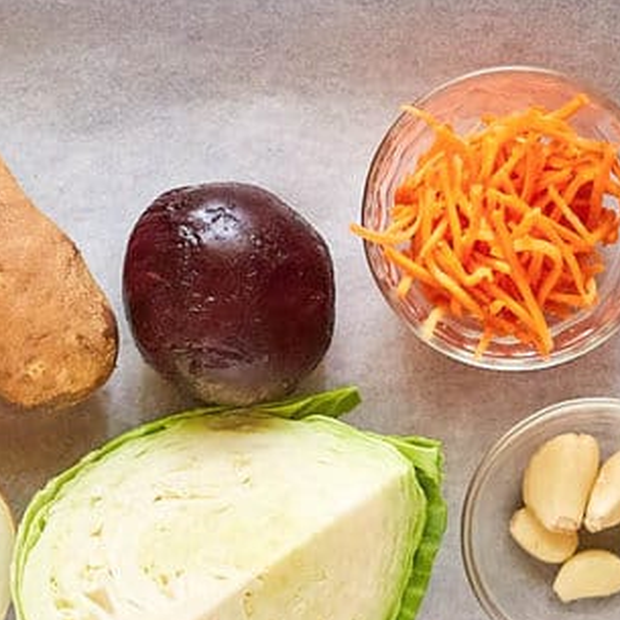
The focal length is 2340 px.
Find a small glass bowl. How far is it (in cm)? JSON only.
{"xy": [618, 255], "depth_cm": 78.2}
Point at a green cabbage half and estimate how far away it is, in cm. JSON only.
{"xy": [224, 584], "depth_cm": 73.2}
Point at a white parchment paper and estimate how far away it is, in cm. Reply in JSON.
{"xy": [312, 145], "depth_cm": 80.0}
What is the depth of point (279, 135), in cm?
79.9
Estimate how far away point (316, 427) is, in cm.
76.7
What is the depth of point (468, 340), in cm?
77.4
